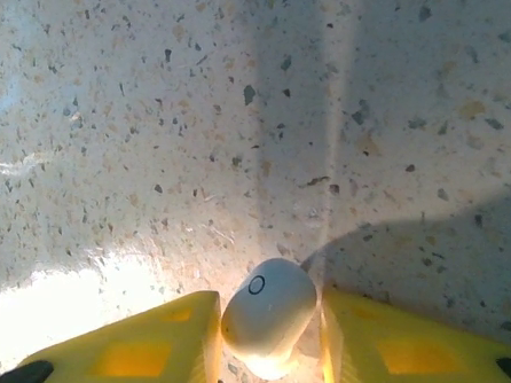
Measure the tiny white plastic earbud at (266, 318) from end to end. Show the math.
Physical size ~ 2.3 cm
Endpoints: (249, 369), (287, 260)
Size in the image = sqrt((287 - 249)**2 + (369 - 260)**2) = 115 px
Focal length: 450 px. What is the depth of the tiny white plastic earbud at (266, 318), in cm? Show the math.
Distance from the camera = focal length * physical size / size in the image = 450 * 2.3 / 115 = 9.0 cm
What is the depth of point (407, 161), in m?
0.081
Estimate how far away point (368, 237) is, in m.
0.087
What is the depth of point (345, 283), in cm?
9.1
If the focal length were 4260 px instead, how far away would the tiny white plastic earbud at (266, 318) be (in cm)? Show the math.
Distance from the camera = focal length * physical size / size in the image = 4260 * 2.3 / 115 = 85.2 cm
